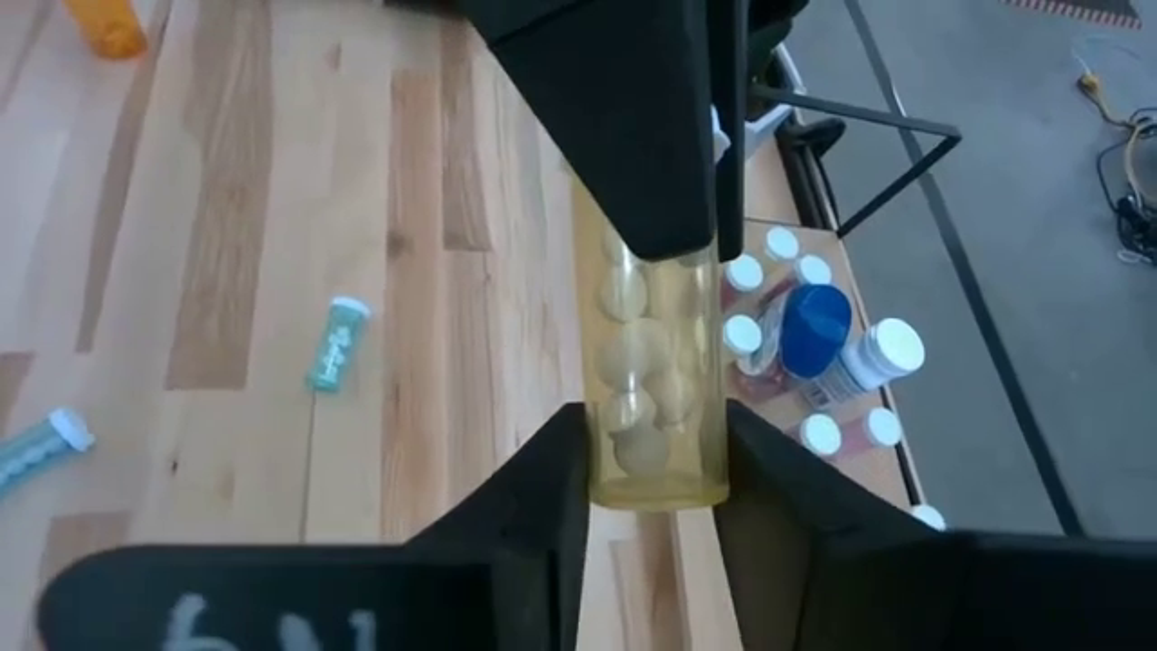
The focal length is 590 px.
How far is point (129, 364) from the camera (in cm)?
37.3
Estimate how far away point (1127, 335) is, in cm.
207.8
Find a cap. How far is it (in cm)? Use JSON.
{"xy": [828, 440], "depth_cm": 37.5}
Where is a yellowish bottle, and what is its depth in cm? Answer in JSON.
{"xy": [648, 301], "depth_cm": 9.7}
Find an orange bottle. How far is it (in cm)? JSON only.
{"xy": [111, 35], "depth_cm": 44.1}
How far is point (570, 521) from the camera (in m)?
0.08
